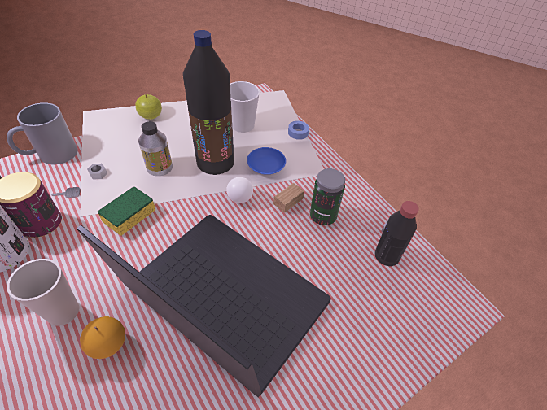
Q: Point <270, 98> — depth (mm)?
A: 1113 mm
Q: The nut seen at <95, 173> or point <269, 289>, farther from camera?
A: The nut seen at <95, 173>
Q: Find the distance between point <147, 214> and the camera. (Unit: mm)
A: 817 mm
Q: Range to the block seen at <288, 198> (mm)?
A: 832 mm
Q: Identify the one closer to the camera: point <150, 63> or point <172, 251>.
A: Point <172, 251>
